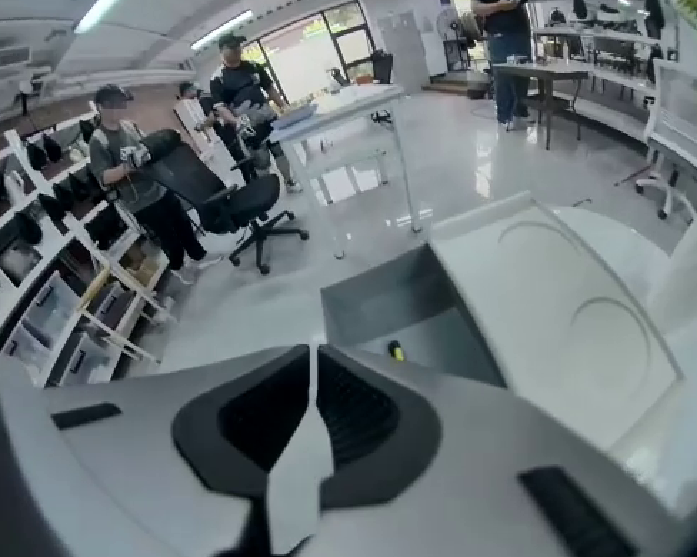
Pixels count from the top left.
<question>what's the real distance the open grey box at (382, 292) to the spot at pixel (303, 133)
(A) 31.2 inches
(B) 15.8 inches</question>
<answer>(A) 31.2 inches</answer>
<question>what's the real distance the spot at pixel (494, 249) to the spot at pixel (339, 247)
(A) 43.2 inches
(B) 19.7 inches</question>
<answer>(A) 43.2 inches</answer>
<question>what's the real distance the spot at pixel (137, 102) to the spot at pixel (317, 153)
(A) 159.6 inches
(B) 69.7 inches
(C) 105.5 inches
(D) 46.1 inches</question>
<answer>(A) 159.6 inches</answer>
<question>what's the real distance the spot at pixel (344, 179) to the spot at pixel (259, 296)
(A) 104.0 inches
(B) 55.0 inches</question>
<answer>(B) 55.0 inches</answer>
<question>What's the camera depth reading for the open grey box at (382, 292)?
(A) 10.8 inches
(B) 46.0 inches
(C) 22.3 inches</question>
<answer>(A) 10.8 inches</answer>
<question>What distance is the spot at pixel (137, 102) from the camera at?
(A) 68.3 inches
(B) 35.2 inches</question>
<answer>(A) 68.3 inches</answer>
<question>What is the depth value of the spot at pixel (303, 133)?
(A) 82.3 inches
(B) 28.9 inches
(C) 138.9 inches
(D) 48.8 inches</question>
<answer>(B) 28.9 inches</answer>
